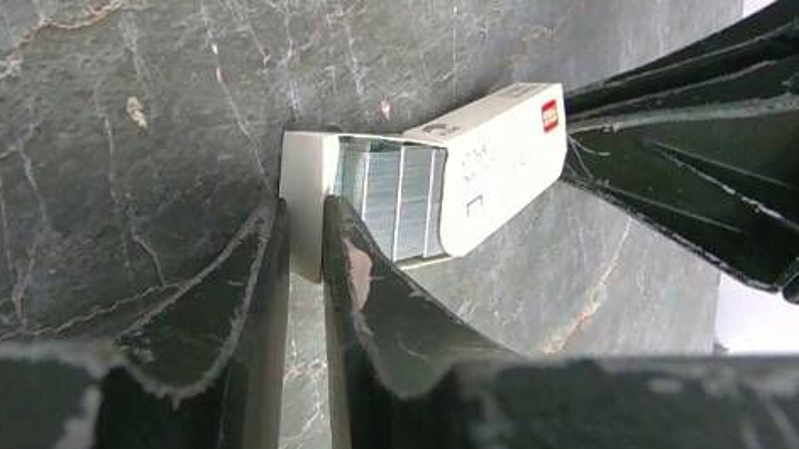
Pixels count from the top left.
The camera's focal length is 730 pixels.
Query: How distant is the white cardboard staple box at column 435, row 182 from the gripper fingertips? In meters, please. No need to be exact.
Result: 0.04 m
